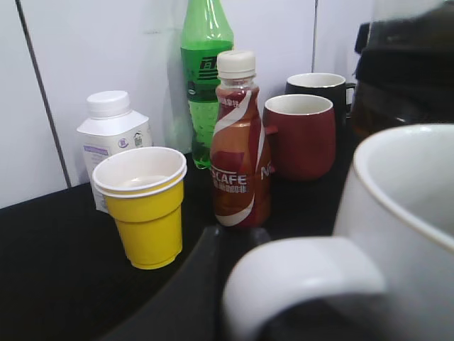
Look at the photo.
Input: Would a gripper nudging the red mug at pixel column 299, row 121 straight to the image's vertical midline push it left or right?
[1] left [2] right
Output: [1] left
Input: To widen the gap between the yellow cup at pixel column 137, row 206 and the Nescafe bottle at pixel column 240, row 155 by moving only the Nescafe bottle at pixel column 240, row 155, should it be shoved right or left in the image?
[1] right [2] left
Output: [1] right
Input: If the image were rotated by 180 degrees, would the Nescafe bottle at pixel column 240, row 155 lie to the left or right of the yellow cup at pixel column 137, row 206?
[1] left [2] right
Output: [1] left
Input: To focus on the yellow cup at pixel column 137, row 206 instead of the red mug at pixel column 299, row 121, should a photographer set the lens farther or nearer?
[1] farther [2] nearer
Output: [2] nearer
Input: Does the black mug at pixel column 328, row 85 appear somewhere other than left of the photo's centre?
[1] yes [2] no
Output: [1] yes
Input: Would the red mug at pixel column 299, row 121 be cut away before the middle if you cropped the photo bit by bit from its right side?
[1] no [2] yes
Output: [2] yes
